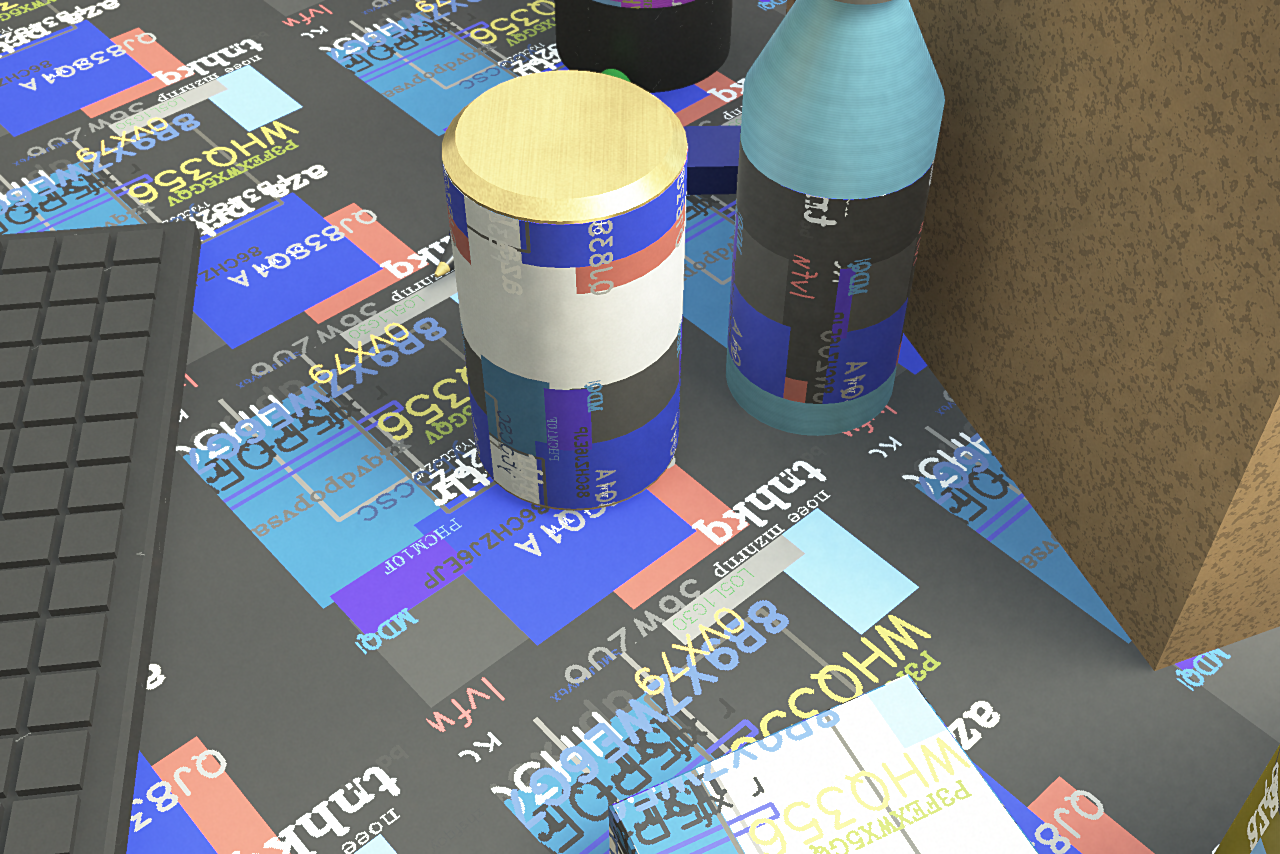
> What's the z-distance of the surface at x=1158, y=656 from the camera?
41.8 centimeters
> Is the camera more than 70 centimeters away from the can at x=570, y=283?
No
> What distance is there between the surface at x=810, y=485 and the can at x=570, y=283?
12.2 centimeters
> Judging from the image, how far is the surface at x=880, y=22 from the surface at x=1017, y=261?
8.6 centimeters
